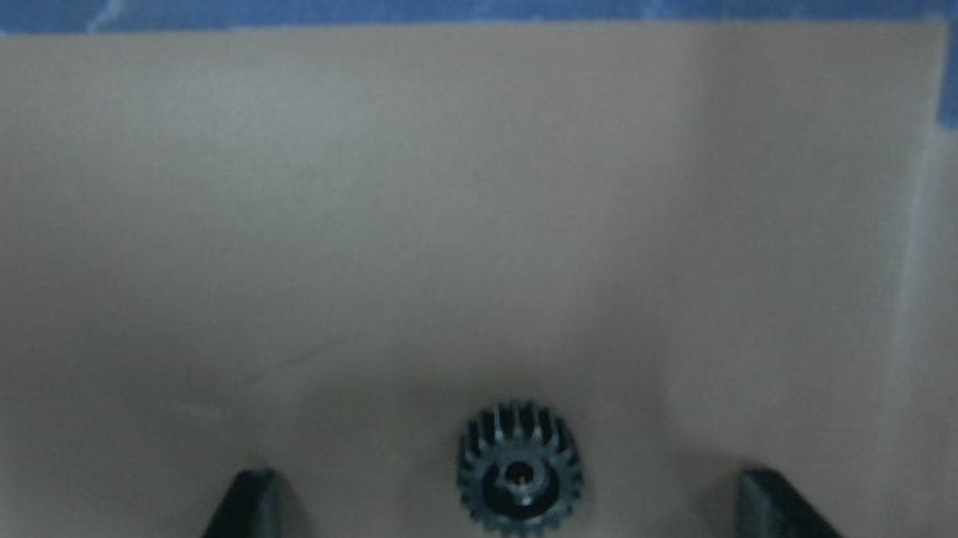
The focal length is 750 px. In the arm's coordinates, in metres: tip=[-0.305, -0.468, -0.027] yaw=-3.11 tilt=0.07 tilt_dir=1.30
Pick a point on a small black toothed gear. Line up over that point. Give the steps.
Small black toothed gear: pixel (521, 473)
Going straight down, the gripper lands at: (502, 483)
Offset right in the image ≈ 0.002 m
Offset up in the image ≈ 0.014 m
Image right, in the arm's axes = (cos(yaw), sin(yaw)) = (cos(-3.11), sin(-3.11)) = (-1.000, -0.032)
Image up, in the arm's axes = (-sin(yaw), cos(yaw)) = (0.032, -1.000)
Move = offset right * image right + offset up * image up = 0.002 * (-1.000, -0.032) + 0.014 * (0.032, -1.000) = (-0.002, -0.014) m
New position = tip + move = (-0.305, -0.468) + (-0.002, -0.014) = (-0.307, -0.482) m
Length of the move = sqrt((-0.002)^2 + (-0.014)^2) = 0.014 m
Lined up already (within 0.02 m)? 0.014 < 0.02, so yes
